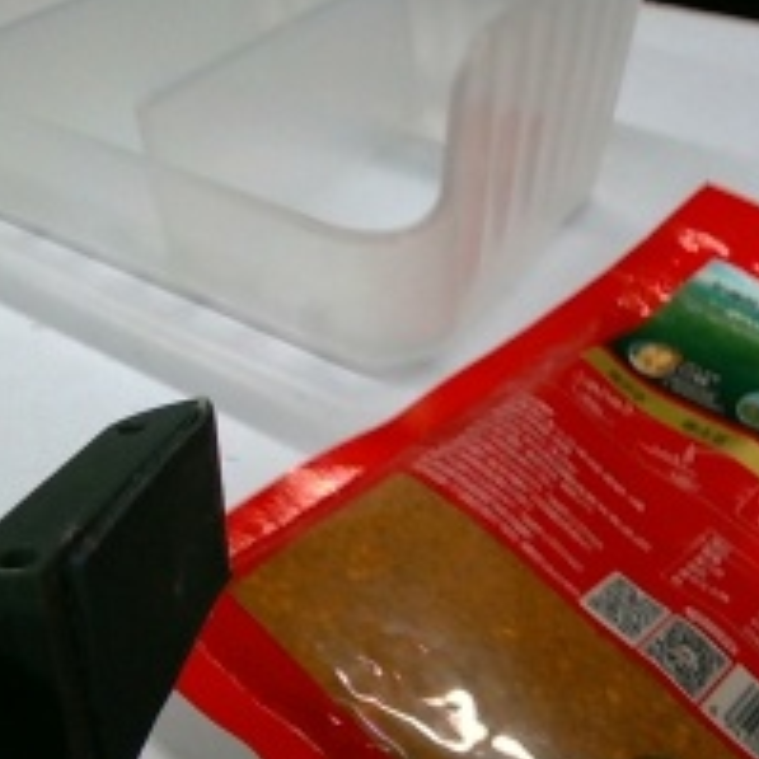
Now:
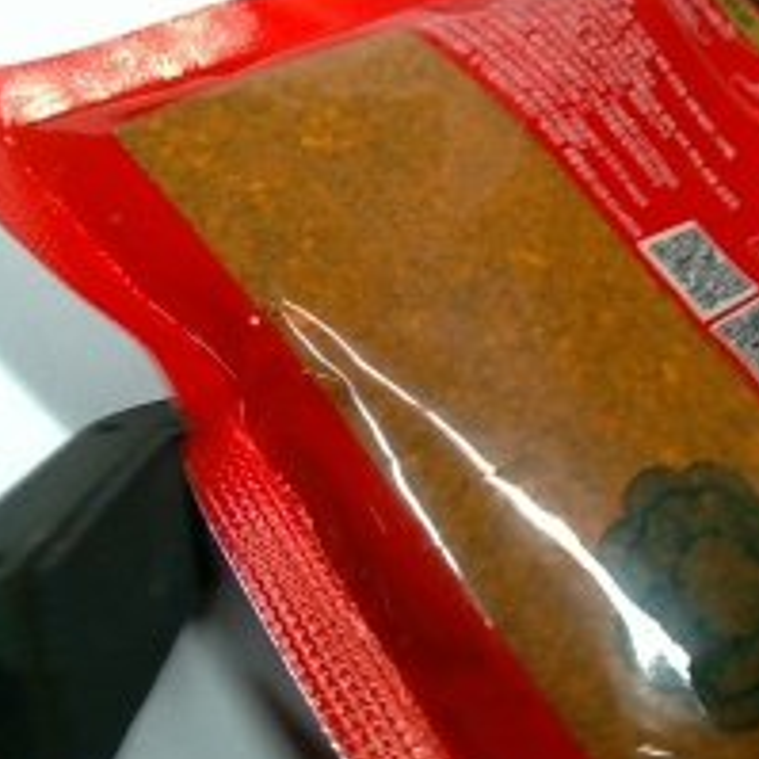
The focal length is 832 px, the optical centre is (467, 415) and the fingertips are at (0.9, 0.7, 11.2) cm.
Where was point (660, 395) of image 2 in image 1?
[607, 714]
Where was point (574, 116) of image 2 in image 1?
[523, 515]
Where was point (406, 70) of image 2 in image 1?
[408, 506]
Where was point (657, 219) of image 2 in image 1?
[591, 578]
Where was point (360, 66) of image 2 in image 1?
[378, 510]
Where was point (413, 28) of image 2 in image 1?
[408, 470]
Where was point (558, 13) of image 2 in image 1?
[504, 436]
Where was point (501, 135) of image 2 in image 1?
[476, 543]
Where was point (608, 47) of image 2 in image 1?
[540, 453]
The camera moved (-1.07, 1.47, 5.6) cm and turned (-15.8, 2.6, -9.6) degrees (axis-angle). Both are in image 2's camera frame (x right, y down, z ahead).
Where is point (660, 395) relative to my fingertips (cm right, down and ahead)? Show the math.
In image 1: (607, 714)
Lens distortion: small
Without the rotation = (607, 714) rotated by (15.8, -2.6, 9.6) degrees = (531, 487)
Shift in x = 531 - 660 = -129 px
Pixels from centre = 531 - 467 = 64 px
Depth = (focal length * move right - pixels from centre * move ahead) / shift = (832 * (-1.07) - 64 * 5.6) / (-129) = (-890.24 - 358.4) / (-129) = -1248.64 / (-129) = 9.7 cm
Right of the camera = (x - centre x) * depth / focal length = (660 - 467) * 9.7 / 832 = 2.3 cm
Down from the camera = (y - centre y) * depth / focal length = (395 - 415) * 9.7 / 832 = -0.2 cm
From the fingertips = (right, down, depth) - fingertips = (2.3, -0.2, 9.7) - (0.9, 0.7, 11.2) = (1.4, -0.9, -1.5) cm
Between the fingers? maybe
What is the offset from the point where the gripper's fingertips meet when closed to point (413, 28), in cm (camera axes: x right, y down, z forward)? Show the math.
In image 1: (408, 470)
Lens distortion: small
Without the rotation = (408, 470) rotated by (15.8, -2.6, 9.6) degrees = (379, 224)
Shift in y = 224 - 28 = 196 px
Pixels from centre = 224 - 415 = -191 px
Depth = (focal length * move down - pixels from centre * move ahead) / shift = (832 * 1.47 - (-191) * 5.6) / 196 = (1223.04 - (-1069.6)) / 196 = 2292.64 / 196 = 11.7 cm
Right of the camera = (x - centre x) * depth / focal length = (413 - 467) * 11.7 / 832 = -0.8 cm
Down from the camera = (y - centre y) * depth / focal length = (28 - 415) * 11.7 / 832 = -5.4 cm
From the fingertips = (right, down, depth) - fingertips = (-0.8, -5.4, 11.7) - (0.9, 0.7, 11.2) = (-1.7, -6.1, 0.5) cm
Between the fingers? no
